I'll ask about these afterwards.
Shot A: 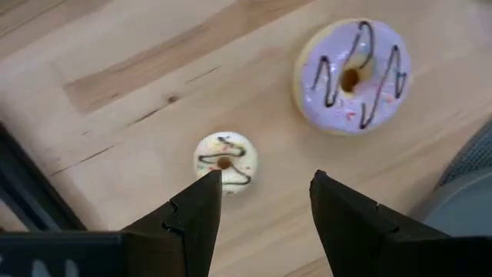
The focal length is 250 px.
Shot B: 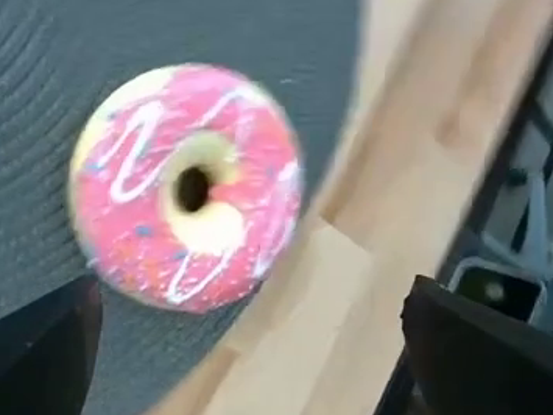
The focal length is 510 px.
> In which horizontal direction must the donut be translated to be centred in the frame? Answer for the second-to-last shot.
Left
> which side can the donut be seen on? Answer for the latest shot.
Left
